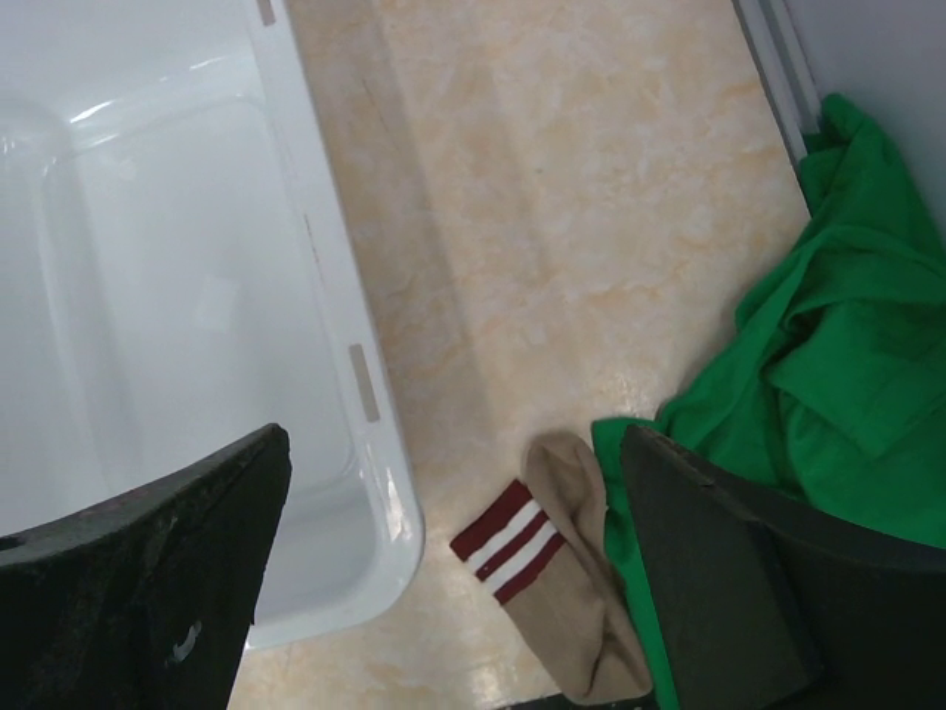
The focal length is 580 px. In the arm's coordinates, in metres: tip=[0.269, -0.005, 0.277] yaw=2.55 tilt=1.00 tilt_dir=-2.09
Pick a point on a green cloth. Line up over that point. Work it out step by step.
Green cloth: at (819, 406)
Spot straight below the gripper: (503, 433)
Offset right in the image ≈ 0.197 m
Offset up in the image ≈ 0.018 m
Image right, in the arm's axes = (cos(yaw), sin(yaw)) = (cos(2.55), sin(2.55)) = (-0.830, 0.558)
Image up, in the arm's axes = (-sin(yaw), cos(yaw)) = (-0.558, -0.830)
Move = offset right × image right + offset up × image up = 0.197 × (-0.830, 0.558) + 0.018 × (-0.558, -0.830) = (-0.174, 0.095) m
Target = tip + move = (0.269, -0.005) + (-0.174, 0.095) = (0.095, 0.090) m
Length of the move = √((-0.174)² + 0.095²) = 0.198 m
Lined up before the move (within 0.02 m)? 0.198 ≥ 0.02, so no
